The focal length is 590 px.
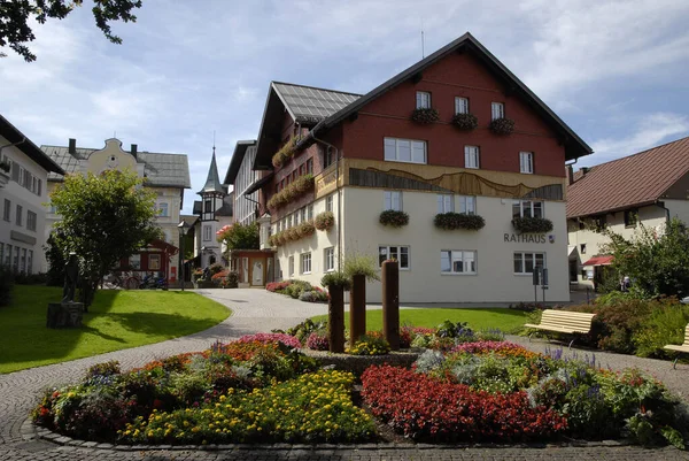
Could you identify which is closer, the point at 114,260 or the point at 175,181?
the point at 114,260

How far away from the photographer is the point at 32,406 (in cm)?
809

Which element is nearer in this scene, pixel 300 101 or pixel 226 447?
pixel 226 447

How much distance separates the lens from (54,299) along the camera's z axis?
2408cm

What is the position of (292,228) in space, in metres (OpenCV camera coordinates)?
(-2.98, -0.13, 33.56)

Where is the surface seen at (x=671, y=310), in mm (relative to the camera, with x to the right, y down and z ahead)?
(7104, 1748, 12812)

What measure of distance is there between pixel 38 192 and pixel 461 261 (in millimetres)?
30210

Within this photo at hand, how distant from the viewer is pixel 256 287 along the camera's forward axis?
4041cm

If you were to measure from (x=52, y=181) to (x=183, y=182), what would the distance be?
40.6 ft

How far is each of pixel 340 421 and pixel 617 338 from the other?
30.4 ft

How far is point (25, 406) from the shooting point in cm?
811

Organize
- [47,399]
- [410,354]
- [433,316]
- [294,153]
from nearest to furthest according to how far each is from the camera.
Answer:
[47,399], [410,354], [433,316], [294,153]

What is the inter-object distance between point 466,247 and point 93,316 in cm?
1753

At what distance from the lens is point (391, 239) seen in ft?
91.6

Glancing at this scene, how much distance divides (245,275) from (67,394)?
3441 centimetres

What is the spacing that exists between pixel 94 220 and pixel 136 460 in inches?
656

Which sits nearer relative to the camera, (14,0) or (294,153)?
(14,0)

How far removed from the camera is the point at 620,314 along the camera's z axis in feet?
46.1

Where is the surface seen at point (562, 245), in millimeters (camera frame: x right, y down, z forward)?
(11524, 791, 31203)

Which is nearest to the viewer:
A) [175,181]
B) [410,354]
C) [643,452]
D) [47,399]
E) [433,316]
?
[643,452]

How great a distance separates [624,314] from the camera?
45.9ft

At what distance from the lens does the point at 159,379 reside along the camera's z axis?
7.88 meters

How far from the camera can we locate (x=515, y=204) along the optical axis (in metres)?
30.5
